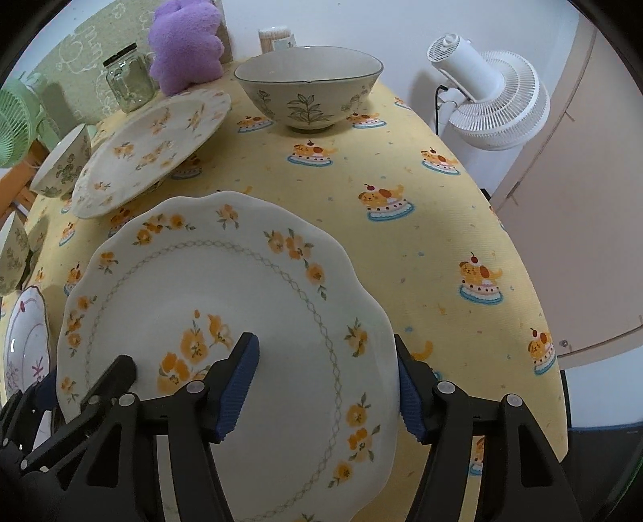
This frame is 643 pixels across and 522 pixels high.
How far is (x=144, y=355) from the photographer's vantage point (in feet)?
0.393

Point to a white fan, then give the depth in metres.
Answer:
(490, 105), 0.326 metres

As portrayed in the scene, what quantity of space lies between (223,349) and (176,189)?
0.149m

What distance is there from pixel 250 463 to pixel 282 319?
82 mm

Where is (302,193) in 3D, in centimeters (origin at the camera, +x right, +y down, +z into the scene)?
(-1.3, -5.9, 17.3)

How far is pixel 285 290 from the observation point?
12.8 cm

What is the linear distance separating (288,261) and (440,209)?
0.399ft

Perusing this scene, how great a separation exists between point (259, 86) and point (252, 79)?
5.3 cm

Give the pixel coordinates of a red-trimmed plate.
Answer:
(24,341)

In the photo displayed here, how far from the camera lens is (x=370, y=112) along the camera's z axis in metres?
0.223

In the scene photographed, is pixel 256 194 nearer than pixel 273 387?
No

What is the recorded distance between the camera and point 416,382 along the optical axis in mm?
80

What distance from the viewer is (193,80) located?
0.919ft

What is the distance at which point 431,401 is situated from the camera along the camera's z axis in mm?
71

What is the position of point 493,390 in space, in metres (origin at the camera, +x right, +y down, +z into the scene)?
(0.107, 0.071, 0.113)

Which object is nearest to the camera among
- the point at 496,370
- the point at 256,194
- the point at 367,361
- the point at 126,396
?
the point at 126,396

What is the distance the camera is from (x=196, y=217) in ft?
0.437

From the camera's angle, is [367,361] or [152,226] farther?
[152,226]

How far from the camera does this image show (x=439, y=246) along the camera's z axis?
0.154m
